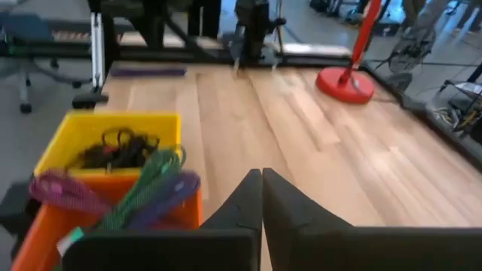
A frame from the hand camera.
Vertical direction in the photo, the orange bin at (57, 220) to the yellow bin at (84, 124): up.
to line up with the gripper, the orange bin at (57, 220) should go in the frame to the right.
For horizontal centring in the image, the yellow bin at (84, 124) has to move to the right.
